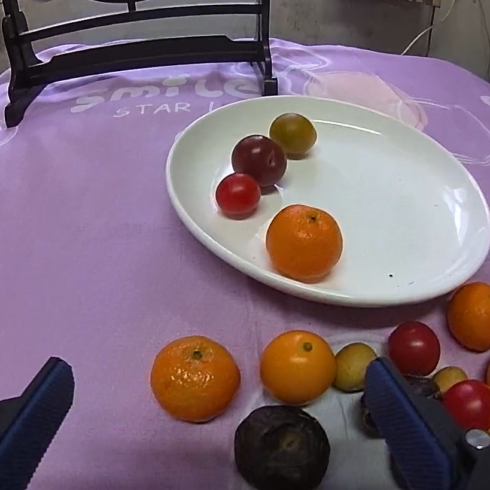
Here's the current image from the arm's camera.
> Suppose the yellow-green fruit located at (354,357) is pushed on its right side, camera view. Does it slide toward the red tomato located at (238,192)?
yes
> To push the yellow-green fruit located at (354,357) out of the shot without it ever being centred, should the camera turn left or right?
left
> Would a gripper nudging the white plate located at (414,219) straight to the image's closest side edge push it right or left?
right
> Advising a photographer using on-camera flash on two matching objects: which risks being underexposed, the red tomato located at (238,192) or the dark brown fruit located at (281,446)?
the red tomato
